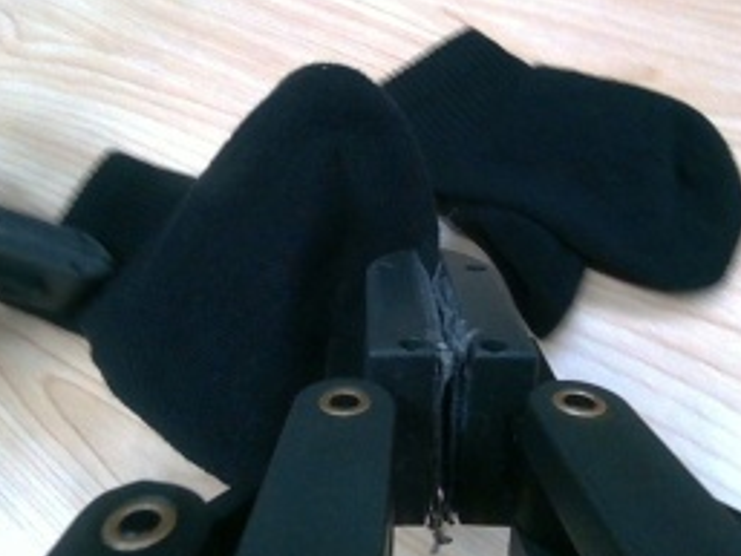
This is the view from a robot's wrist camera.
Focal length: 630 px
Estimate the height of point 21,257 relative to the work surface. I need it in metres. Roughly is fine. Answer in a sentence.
Measured up from the work surface, point 21,257 is at 0.03m.

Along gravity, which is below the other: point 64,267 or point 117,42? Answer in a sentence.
The one that's lower is point 117,42.

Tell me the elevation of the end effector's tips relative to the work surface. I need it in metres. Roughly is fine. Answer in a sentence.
The fingertips are 0.08m off the work surface.

